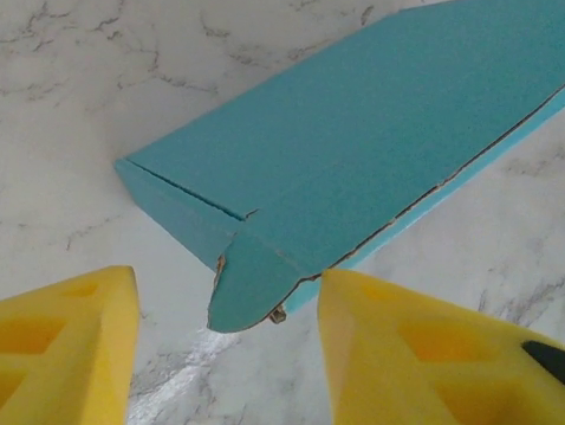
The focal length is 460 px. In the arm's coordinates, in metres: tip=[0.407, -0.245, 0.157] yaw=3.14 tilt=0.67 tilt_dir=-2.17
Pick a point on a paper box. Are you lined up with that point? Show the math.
Paper box: pixel (286, 185)
Spot straight below the gripper: (113, 214)
Offset right in the picture ≈ 0.030 m
Offset up in the picture ≈ 0.020 m
Picture right, in the arm's axes = (cos(yaw), sin(yaw)) = (cos(3.14), sin(3.14)) = (-1.000, 0.002)
Picture up, in the arm's axes = (-sin(yaw), cos(yaw)) = (-0.002, -1.000)
Move = offset right × picture right + offset up × picture up = 0.030 × (-1.000, 0.002) + 0.020 × (-0.002, -1.000) = (-0.030, -0.020) m
Goal = tip + move = (0.407, -0.245) + (-0.030, -0.020) = (0.377, -0.265) m
Length of the move = √((-0.030)² + (-0.020)²) = 0.036 m
Lined up (within 0.02 m)? 0.036 ≥ 0.02, so no
